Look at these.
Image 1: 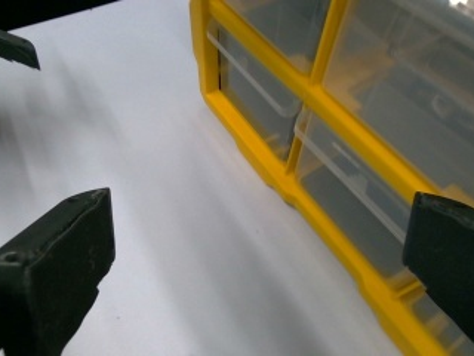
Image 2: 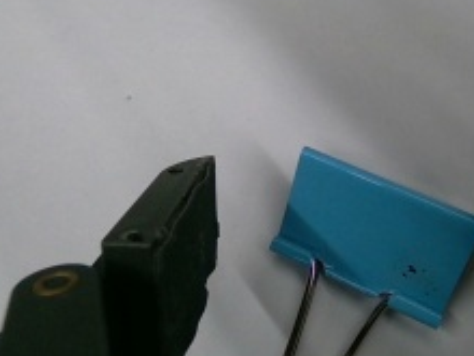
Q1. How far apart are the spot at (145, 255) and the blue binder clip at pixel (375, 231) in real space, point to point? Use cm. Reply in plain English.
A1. Straight-line distance, the spot at (145, 255) to the blue binder clip at pixel (375, 231): 5.5 cm.

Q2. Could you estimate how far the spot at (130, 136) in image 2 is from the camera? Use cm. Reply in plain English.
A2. By my estimate, the spot at (130, 136) in image 2 is 14.2 cm from the camera.

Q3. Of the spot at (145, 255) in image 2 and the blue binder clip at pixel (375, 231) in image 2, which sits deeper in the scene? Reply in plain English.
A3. Looking at the spot at (145, 255) in image 2 and the blue binder clip at pixel (375, 231) in image 2, the one further back is the blue binder clip at pixel (375, 231) in image 2.

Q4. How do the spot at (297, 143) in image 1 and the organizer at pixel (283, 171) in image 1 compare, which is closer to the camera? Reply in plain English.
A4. Of the spot at (297, 143) in image 1 and the organizer at pixel (283, 171) in image 1, the shallower in depth is the spot at (297, 143) in image 1.

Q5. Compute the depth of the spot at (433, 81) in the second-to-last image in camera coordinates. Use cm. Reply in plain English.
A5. From where the picture was taken, the spot at (433, 81) in the second-to-last image is about 13.5 cm away.

